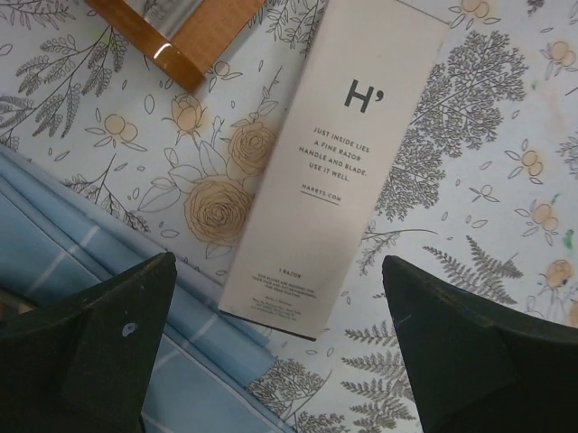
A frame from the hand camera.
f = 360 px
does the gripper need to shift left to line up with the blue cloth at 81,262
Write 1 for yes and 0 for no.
1
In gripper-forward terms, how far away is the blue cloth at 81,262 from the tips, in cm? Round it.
2 cm
